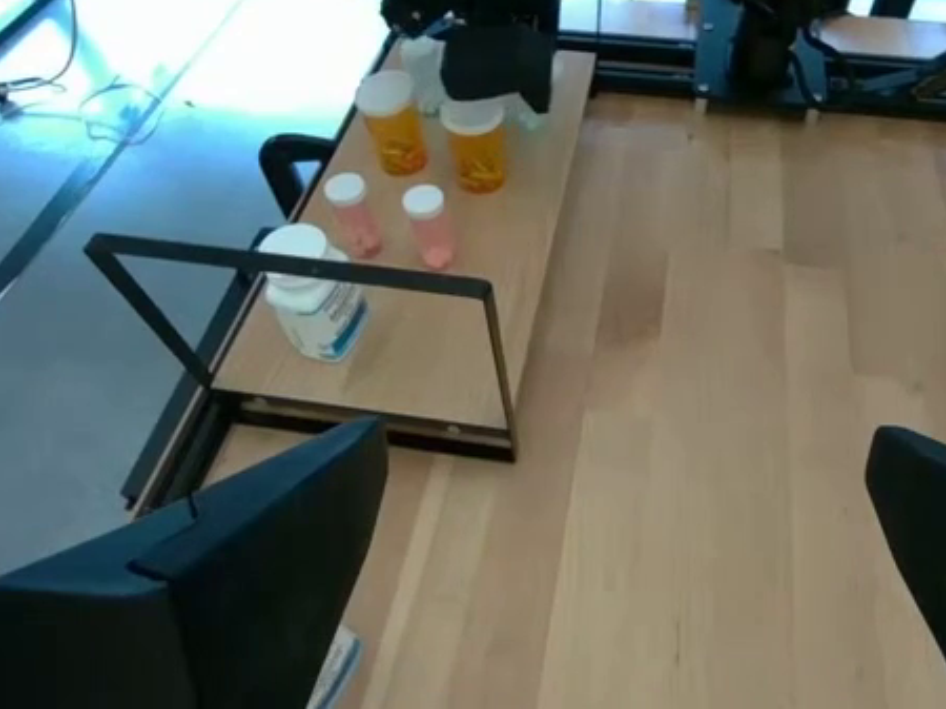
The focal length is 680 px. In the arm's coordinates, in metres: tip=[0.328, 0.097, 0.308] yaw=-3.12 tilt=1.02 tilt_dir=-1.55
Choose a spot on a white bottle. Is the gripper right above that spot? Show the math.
White bottle: pixel (320, 306)
Going straight down, the gripper lands: below the image
Gap right in the image ≈ -0.159 m
Gap up in the image ≈ 0.211 m
Image right, in the arm's axes = (cos(yaw), sin(yaw)) = (cos(-3.12), sin(-3.12)) = (-1.000, -0.022)
Image up, in the arm's axes = (-sin(yaw), cos(yaw)) = (0.022, -1.000)
Move = gap right × image right + gap up × image up = -0.159 × (-1.000, -0.022) + 0.211 × (0.022, -1.000) = (0.164, -0.208) m
Target = tip + move = (0.328, 0.097) + (0.164, -0.208) = (0.492, -0.111) m
Distance to move = √(0.164² + (-0.208)²) = 0.265 m
Lined up (within 0.02 m)? 0.265 ≥ 0.02, so no
